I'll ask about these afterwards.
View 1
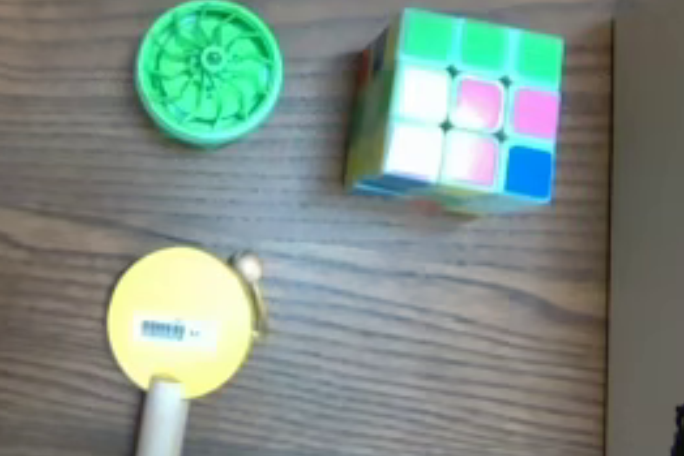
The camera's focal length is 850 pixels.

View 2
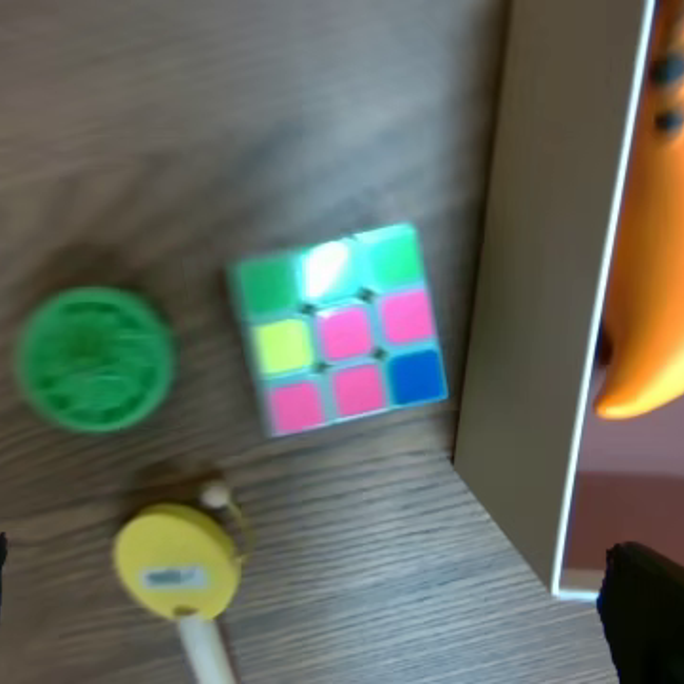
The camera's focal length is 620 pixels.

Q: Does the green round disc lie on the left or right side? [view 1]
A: Left
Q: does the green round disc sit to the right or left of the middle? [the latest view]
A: Left
